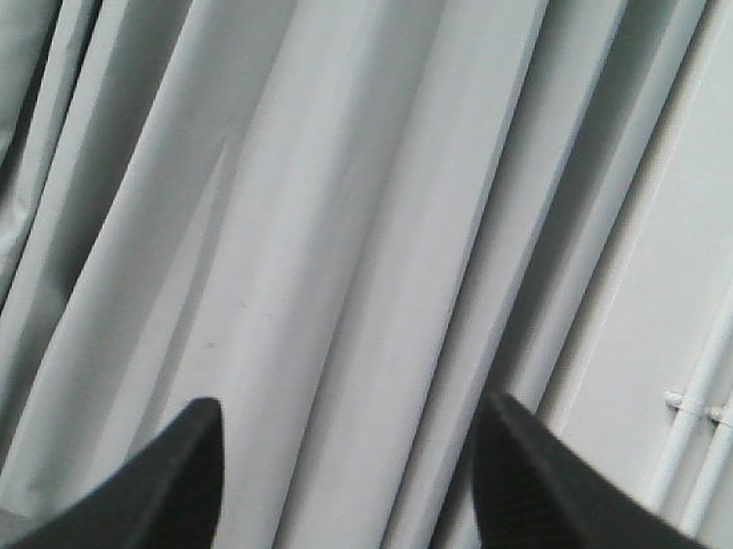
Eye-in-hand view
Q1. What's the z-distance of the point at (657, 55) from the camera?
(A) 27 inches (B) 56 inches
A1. (A)

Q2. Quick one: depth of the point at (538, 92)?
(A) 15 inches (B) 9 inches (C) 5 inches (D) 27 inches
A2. (D)

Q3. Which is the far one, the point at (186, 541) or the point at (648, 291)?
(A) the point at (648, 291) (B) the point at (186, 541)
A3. (A)

